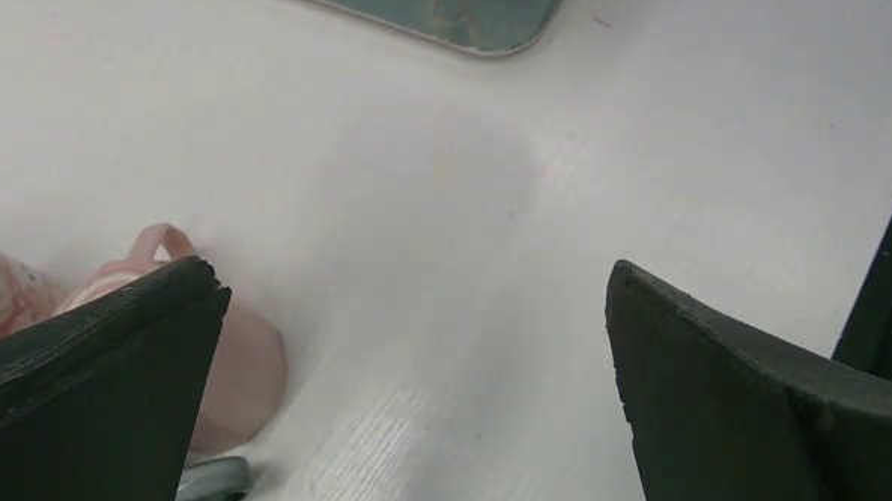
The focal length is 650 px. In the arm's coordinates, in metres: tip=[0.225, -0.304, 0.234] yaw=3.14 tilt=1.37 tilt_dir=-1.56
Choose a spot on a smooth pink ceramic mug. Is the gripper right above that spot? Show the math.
Smooth pink ceramic mug: pixel (250, 363)
Spot straight below the gripper: (455, 420)
Offset right in the picture ≈ -0.097 m
Offset up in the picture ≈ 0.019 m
Picture right, in the arm's axes = (cos(yaw), sin(yaw)) = (cos(3.14), sin(3.14)) = (-1.000, 0.002)
Picture up, in the arm's axes = (-sin(yaw), cos(yaw)) = (-0.002, -1.000)
Move = offset right * picture right + offset up * picture up = -0.097 * (-1.000, 0.002) + 0.019 * (-0.002, -1.000) = (0.097, -0.019) m
Goal = tip + move = (0.225, -0.304) + (0.097, -0.019) = (0.322, -0.323) m
Length of the move = sqrt(0.097^2 + (-0.019)^2) = 0.099 m
Lined up (within 0.02 m)? 0.099 >= 0.02, so no
